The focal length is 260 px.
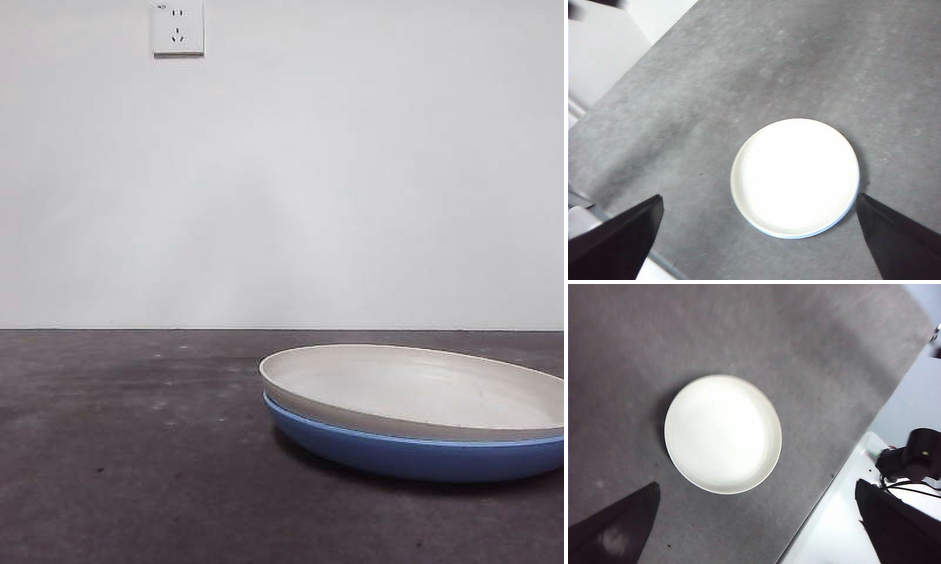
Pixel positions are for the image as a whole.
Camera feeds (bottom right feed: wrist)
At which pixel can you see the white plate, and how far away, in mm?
[722, 432], 469 mm

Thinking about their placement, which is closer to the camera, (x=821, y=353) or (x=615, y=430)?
(x=615, y=430)

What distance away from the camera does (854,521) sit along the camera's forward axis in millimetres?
519

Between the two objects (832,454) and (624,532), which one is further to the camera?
(832,454)

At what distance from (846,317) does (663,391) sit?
0.491 meters

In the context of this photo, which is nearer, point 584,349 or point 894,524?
point 894,524

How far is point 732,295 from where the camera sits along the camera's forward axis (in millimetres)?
568

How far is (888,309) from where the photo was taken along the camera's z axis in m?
0.739

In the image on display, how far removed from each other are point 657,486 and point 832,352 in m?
0.585

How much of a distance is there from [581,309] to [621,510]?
0.489 meters

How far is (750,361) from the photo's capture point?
541mm

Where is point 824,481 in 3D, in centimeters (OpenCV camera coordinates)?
(12.9, 11.4, 52.3)

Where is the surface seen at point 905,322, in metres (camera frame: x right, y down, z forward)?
(0.413, -0.287, 0.752)

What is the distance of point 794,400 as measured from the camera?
0.554m

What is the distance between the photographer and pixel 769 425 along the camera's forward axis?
49.6 centimetres

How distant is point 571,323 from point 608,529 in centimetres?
48.1

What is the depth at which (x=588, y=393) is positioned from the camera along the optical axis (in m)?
0.418

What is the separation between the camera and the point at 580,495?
37.8 cm
